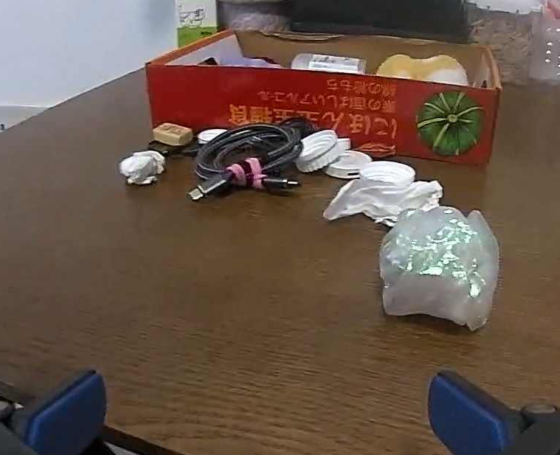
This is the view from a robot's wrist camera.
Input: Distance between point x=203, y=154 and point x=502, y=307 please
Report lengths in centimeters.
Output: 27.5
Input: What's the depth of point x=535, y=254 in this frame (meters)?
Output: 0.334
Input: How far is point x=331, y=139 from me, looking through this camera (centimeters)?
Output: 44.1
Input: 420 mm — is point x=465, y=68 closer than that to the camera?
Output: No.
